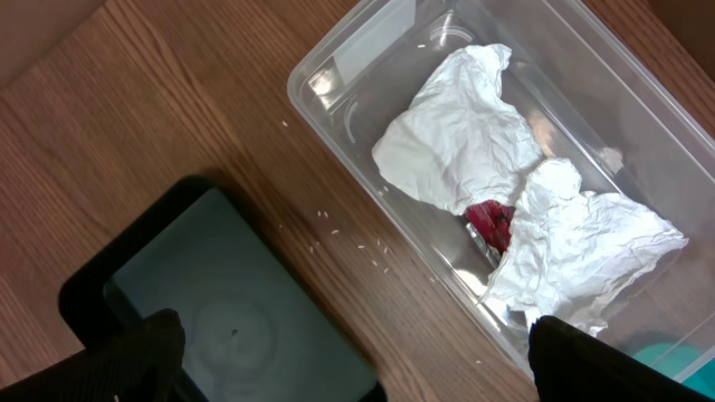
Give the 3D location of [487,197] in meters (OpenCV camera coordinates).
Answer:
(0.107, -0.005, 0.302)

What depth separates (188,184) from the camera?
34.1 cm

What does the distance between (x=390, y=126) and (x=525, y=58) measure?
0.142 m

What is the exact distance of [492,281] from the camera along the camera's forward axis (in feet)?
0.886

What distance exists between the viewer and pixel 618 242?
0.316m

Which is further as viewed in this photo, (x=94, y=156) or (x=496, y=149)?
(x=94, y=156)

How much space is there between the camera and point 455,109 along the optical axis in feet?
1.000

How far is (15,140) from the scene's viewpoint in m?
0.373

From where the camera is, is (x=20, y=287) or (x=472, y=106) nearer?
(x=472, y=106)

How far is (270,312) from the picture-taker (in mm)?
351

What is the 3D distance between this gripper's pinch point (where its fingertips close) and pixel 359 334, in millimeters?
268

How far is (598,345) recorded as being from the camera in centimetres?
7.5

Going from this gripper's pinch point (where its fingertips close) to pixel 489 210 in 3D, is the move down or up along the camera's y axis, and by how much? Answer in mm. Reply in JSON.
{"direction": "up", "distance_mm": 27}

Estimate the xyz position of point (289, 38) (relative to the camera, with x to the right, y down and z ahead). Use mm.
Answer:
(-68, -161, 355)

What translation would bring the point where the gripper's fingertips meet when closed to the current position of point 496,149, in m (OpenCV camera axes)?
(0.116, -0.079, 0.209)

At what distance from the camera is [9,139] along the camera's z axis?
373mm

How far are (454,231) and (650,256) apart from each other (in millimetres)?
168

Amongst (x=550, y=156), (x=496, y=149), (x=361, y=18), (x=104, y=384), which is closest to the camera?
(x=104, y=384)

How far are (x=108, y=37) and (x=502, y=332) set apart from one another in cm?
48.7

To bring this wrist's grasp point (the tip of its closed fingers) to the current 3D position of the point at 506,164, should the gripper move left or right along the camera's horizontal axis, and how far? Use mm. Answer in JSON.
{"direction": "right", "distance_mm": 125}

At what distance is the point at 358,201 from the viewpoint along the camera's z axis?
0.349 meters

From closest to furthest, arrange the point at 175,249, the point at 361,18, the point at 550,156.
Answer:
1. the point at 361,18
2. the point at 550,156
3. the point at 175,249

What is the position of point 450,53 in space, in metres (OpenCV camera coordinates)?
(0.085, -0.140, 0.337)

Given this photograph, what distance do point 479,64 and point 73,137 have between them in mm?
408

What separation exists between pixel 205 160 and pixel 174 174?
0.112 ft

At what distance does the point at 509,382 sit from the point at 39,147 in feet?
1.718

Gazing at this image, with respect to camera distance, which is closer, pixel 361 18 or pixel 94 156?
pixel 361 18
